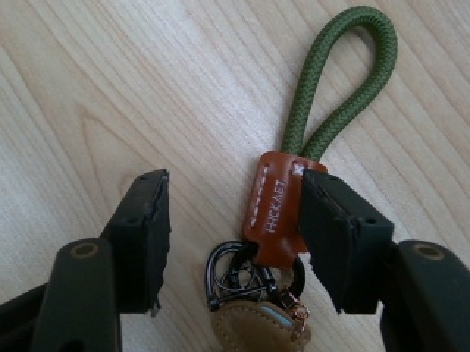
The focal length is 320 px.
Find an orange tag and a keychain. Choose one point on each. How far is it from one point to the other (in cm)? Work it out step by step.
Orange tag: at (272, 216), depth: about 10.9 cm
Keychain: at (259, 311), depth: about 11.1 cm
Difference across the image: about 3.4 cm
Depth difference = 11.1 - 10.9 = 0.2 cm
Straight-line distance = sqrt(difference across the image^2 + depth difference^2) = sqrt(3.4^2 + 0.2^2) = 3.4 cm
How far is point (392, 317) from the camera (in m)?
0.066
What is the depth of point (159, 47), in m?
0.123
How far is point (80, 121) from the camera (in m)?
0.121
